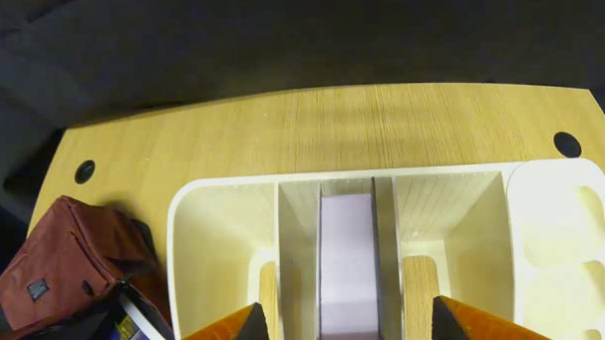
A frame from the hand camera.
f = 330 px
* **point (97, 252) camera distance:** 28.4cm
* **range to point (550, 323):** 15.9cm
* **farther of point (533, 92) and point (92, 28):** Point (533, 92)
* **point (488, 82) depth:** 42.6cm
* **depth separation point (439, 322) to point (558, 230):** 5.8cm
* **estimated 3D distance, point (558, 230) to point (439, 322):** 14.7cm
